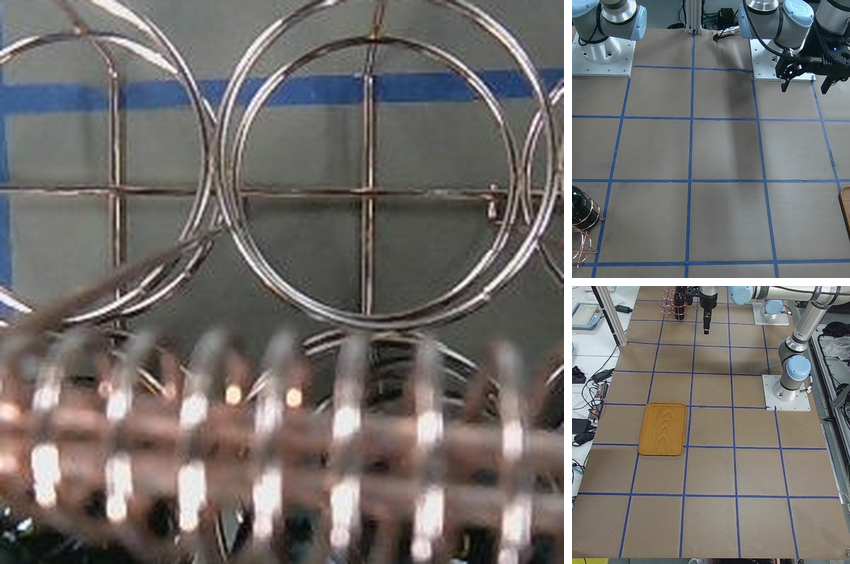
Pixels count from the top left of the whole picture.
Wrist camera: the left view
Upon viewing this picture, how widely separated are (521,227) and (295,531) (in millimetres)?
234

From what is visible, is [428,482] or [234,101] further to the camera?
[234,101]

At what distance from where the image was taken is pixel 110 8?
399 mm

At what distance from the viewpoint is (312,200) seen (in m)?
0.40

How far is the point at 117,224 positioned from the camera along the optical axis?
0.40 metres

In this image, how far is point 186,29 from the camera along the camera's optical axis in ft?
1.31

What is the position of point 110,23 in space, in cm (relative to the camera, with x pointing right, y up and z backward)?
(-5.9, 8.9, -39.8)

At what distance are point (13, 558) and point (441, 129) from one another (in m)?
0.24

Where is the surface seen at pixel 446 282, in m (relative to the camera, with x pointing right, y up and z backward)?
(0.058, 0.000, -0.392)

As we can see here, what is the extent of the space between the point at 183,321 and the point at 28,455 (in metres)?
0.25

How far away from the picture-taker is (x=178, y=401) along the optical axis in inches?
5.68

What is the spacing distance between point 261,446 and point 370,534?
0.071 feet

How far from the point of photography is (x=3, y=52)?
0.40m

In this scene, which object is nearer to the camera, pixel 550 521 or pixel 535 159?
pixel 550 521

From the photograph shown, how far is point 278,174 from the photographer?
39.6cm

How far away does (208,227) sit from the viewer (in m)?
0.40

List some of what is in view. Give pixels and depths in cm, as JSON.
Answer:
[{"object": "coiled handle", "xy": [497, 477], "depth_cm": 11.9}]

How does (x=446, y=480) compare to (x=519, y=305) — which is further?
(x=519, y=305)
